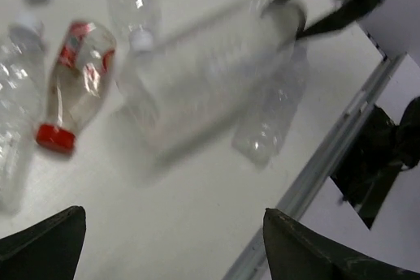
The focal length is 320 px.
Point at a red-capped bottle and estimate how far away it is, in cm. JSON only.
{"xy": [80, 72], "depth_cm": 35.2}
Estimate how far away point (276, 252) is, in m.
0.128
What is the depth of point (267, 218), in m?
0.141
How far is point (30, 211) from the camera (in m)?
0.340
